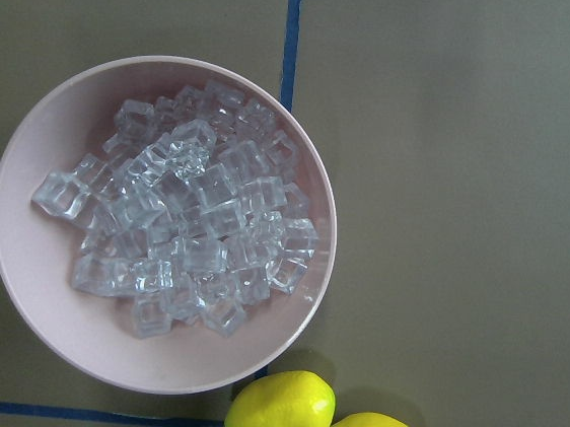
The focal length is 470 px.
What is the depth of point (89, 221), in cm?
32.4
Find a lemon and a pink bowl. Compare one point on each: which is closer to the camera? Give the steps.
Lemon: at (289, 399), depth ≈ 34.6 cm
Pink bowl: at (86, 328), depth ≈ 30.8 cm
Depths: 30.8 < 34.6
Closer: pink bowl
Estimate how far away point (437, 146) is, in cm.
36.7
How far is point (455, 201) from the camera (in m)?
0.37
